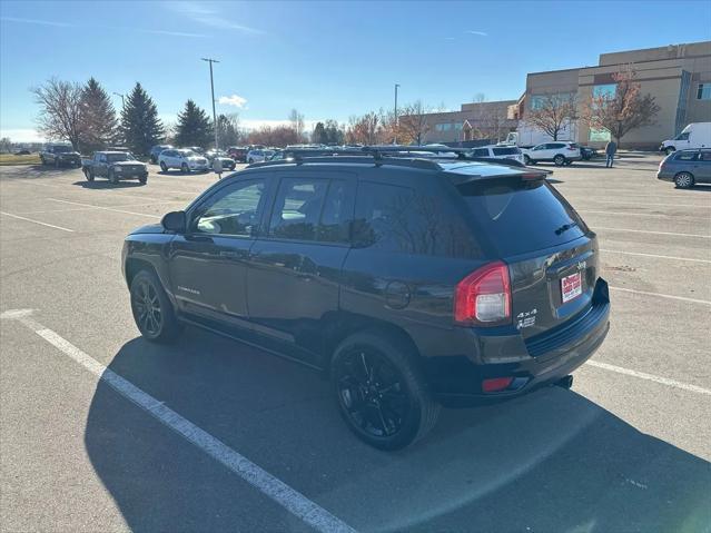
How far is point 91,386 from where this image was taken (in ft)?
13.1

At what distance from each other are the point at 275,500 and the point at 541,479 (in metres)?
1.56

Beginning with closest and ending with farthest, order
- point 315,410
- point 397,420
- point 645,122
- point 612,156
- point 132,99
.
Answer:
point 397,420 → point 315,410 → point 612,156 → point 645,122 → point 132,99

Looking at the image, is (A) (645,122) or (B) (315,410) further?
(A) (645,122)

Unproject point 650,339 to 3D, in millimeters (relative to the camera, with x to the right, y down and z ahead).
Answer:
(2956, 736, 4774)

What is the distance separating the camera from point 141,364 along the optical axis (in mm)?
4420

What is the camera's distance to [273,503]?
2.64m

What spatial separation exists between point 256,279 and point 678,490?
302 cm

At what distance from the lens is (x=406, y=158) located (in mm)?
3279

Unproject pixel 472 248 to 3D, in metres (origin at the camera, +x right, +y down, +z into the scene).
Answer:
(0.66, -0.10, 2.67)

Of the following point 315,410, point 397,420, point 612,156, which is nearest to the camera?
point 397,420

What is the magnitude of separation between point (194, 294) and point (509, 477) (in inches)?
116

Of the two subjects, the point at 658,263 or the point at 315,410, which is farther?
the point at 658,263

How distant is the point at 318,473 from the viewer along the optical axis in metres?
2.90

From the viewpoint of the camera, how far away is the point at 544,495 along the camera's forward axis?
2.69 meters

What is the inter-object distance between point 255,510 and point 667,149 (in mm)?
53001

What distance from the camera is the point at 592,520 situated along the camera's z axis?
2506 millimetres

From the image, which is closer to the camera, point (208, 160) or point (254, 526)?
point (254, 526)

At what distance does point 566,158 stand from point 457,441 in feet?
123

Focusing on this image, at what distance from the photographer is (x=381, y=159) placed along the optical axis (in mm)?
3265

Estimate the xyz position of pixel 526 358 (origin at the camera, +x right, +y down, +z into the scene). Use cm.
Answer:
(98, 53, 272)

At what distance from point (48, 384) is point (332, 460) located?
268 centimetres

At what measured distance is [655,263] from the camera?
7888 mm
